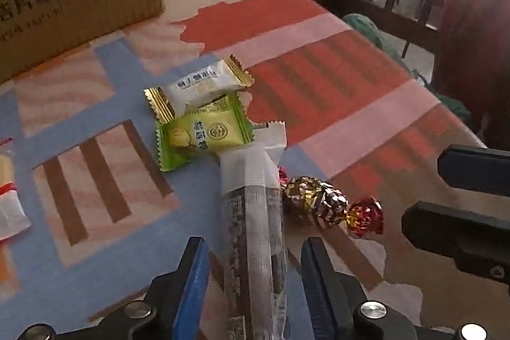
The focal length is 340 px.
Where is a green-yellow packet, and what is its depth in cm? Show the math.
Pixel: (220, 125)
Edges: (158, 147), (245, 115)
Apparent size = √((245 − 158)² + (147 − 115)²) = 93 px
True size ≈ 4.5 cm
Distance from the camera = focal length × true size / apparent size = 340 × 4.5 / 93 = 16.5 cm
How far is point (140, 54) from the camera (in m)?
0.206
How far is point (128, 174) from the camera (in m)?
0.157
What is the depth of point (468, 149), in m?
0.114
